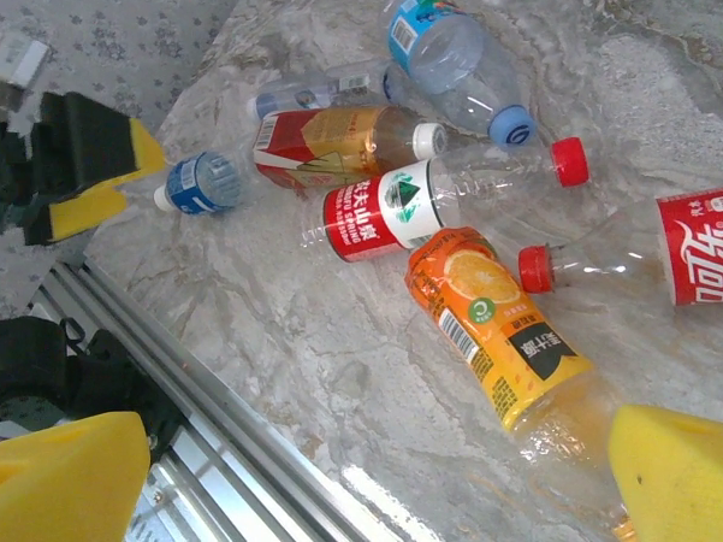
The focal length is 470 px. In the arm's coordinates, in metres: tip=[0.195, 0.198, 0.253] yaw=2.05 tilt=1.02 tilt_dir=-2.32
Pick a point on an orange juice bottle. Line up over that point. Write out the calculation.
Orange juice bottle: pixel (555, 406)
Where the gripper would land: (572, 472)
Offset right in the image ≈ 0.004 m
Offset up in the image ≈ 0.030 m
Image right, in the arm's axes = (cos(yaw), sin(yaw)) = (cos(2.05), sin(2.05)) = (-0.461, 0.887)
Image up, in the arm's axes = (-sin(yaw), cos(yaw)) = (-0.887, -0.461)
Move = offset right × image right + offset up × image up = 0.004 × (-0.461, 0.887) + 0.030 × (-0.887, -0.461) = (-0.028, -0.010) m
New position = tip + move = (0.195, 0.198) + (-0.028, -0.010) = (0.167, 0.188) m
Length of the move = √((-0.028)² + (-0.010)²) = 0.030 m
Lined up to begin with (within 0.02 m)? 0.030 ≥ 0.02, so no
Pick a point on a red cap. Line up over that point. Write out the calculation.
Red cap: pixel (568, 153)
Where the gripper would land: (572, 472)
Offset right in the image ≈ 0.042 m
Offset up in the image ≈ 0.187 m
Image right, in the arm's axes = (cos(yaw), sin(yaw)) = (cos(2.05), sin(2.05)) = (-0.461, 0.887)
Image up, in the arm's axes = (-sin(yaw), cos(yaw)) = (-0.887, -0.461)
Move = offset right × image right + offset up × image up = 0.042 × (-0.461, 0.887) + 0.187 × (-0.887, -0.461) = (-0.185, -0.049) m
New position = tip + move = (0.195, 0.198) + (-0.185, -0.049) = (0.010, 0.149) m
Length of the move = √((-0.185)² + (-0.049)²) = 0.191 m
Lined up to begin with (within 0.02 m)? 0.191 ≥ 0.02, so no
